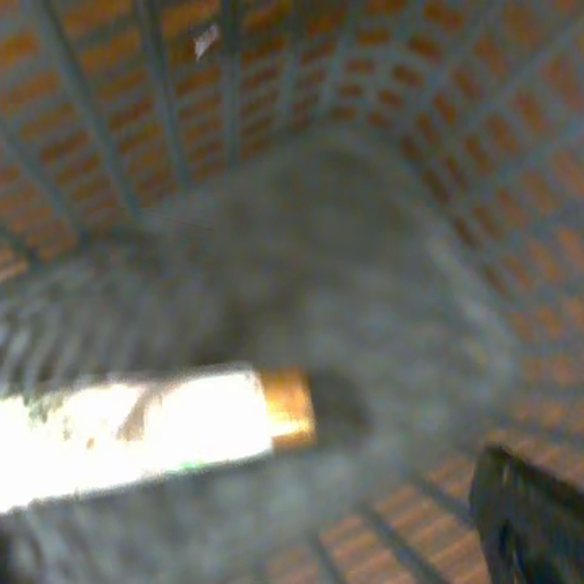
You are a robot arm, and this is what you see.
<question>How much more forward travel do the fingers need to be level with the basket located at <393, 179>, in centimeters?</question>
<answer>29.2 cm.</answer>
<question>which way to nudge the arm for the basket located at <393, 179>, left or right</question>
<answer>Right.</answer>
